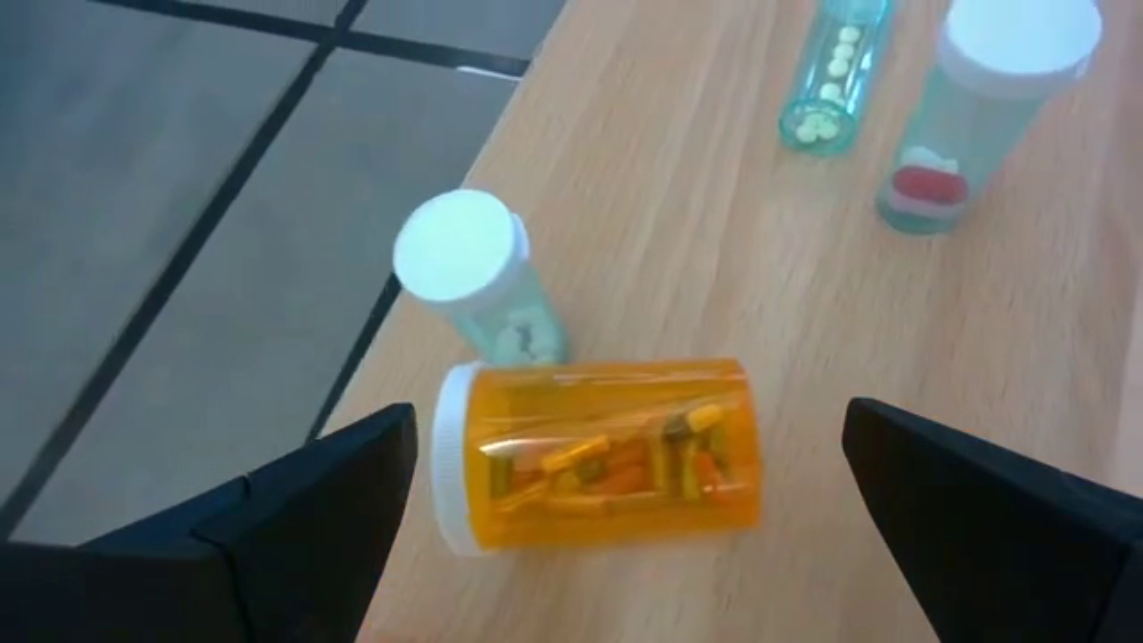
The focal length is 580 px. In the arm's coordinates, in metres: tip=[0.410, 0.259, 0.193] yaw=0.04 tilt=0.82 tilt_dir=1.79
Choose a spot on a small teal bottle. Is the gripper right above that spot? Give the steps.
Small teal bottle: at (475, 272)
Spot straight below the gripper: (640, 448)
Gap right in the image ≈ -0.027 m
Gap up in the image ≈ 0.029 m
Image right, in the arm's axes = (cos(yaw), sin(yaw)) = (cos(0.04), sin(0.04)) = (0.999, 0.040)
Image up, in the arm's axes = (-sin(yaw), cos(yaw)) = (-0.040, 0.999)
Move = gap right × image right + gap up × image up = -0.027 × (0.999, 0.040) + 0.029 × (-0.040, 0.999) = (-0.028, 0.028) m
Target = tip + move = (0.410, 0.259) + (-0.028, 0.028) = (0.382, 0.287) m
Length of the move = √((-0.028)² + 0.028²) = 0.040 m
Lined up (within 0.02 m)? 0.040 ≥ 0.02, so no
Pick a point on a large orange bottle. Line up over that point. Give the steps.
Large orange bottle: at (604, 452)
Spot straight below the gripper: (640, 448)
Gap right in the image ≈ -0.007 m
Gap up in the image ≈ 0.000 m
Image right, in the arm's axes = (cos(yaw), sin(yaw)) = (cos(0.04), sin(0.04)) = (0.999, 0.040)
Image up, in the arm's axes = (-sin(yaw), cos(yaw)) = (-0.040, 0.999)
Move = gap right × image right + gap up × image up = -0.007 × (0.999, 0.040) + 0.000 × (-0.040, 0.999) = (-0.007, 0.000) m
Target = tip + move = (0.410, 0.259) + (-0.007, 0.000) = (0.403, 0.259) m
Length of the move = √((-0.007)² + 0.000²) = 0.007 m
Already lined up (within 0.02 m)? 0.007 < 0.02, so yes
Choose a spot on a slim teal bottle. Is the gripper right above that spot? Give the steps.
Slim teal bottle: at (833, 75)
Spot straight below the gripper: (640, 448)
Gap right in the image ≈ 0.065 m
Gap up in the image ≈ 0.119 m
Image right, in the arm's axes = (cos(yaw), sin(yaw)) = (cos(0.04), sin(0.04)) = (0.999, 0.040)
Image up, in the arm's axes = (-sin(yaw), cos(yaw)) = (-0.040, 0.999)
Move = gap right × image right + gap up × image up = 0.065 × (0.999, 0.040) + 0.119 × (-0.040, 0.999) = (0.060, 0.121) m
Target = tip + move = (0.410, 0.259) + (0.060, 0.121) = (0.470, 0.380) m
Length of the move = √(0.060² + 0.121²) = 0.135 m
Lined up (within 0.02 m)? 0.135 ≥ 0.02, so no
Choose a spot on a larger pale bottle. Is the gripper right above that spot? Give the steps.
Larger pale bottle: at (974, 108)
Spot straight below the gripper: (640, 448)
Gap right in the image ≈ 0.078 m
Gap up in the image ≈ 0.065 m
Image right, in the arm's axes = (cos(yaw), sin(yaw)) = (cos(0.04), sin(0.04)) = (0.999, 0.040)
Image up, in the arm's axes = (-sin(yaw), cos(yaw)) = (-0.040, 0.999)
Move = gap right × image right + gap up × image up = 0.078 × (0.999, 0.040) + 0.065 × (-0.040, 0.999) = (0.075, 0.068) m
Target = tip + move = (0.410, 0.259) + (0.075, 0.068) = (0.485, 0.327) m
Length of the move = √(0.075² + 0.068²) = 0.101 m
Lined up (within 0.02 m)? 0.101 ≥ 0.02, so no
